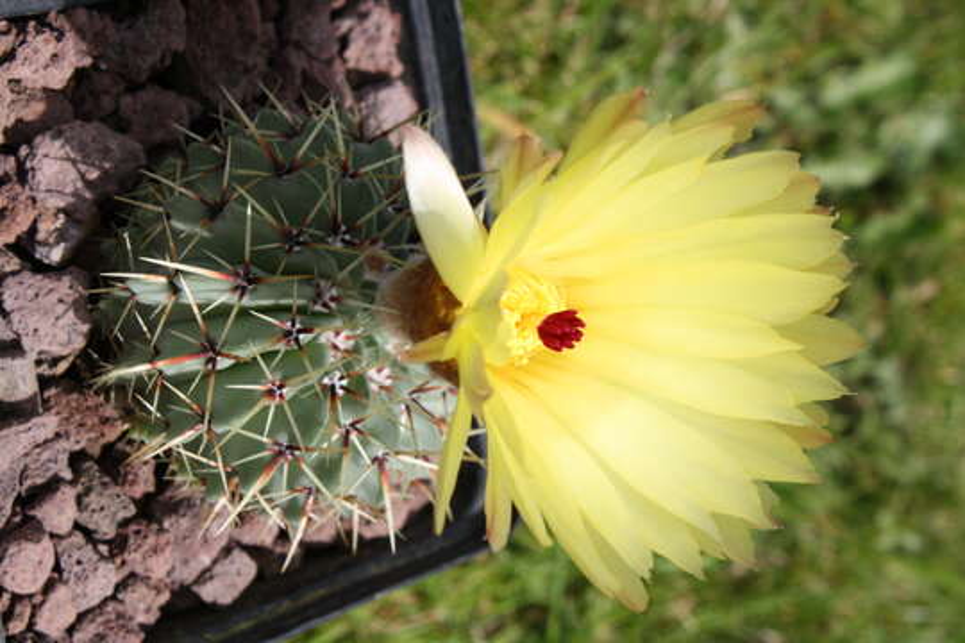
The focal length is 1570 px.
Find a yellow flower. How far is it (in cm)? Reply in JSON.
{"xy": [637, 334], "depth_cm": 21.8}
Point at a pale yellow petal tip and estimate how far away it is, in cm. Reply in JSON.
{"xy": [442, 211], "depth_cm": 19.5}
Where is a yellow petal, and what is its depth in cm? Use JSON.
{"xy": [713, 290], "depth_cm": 21.1}
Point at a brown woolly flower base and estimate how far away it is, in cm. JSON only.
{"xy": [419, 309], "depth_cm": 21.7}
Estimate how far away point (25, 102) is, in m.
0.244
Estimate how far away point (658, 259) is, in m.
0.211
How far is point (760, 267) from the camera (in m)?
0.207
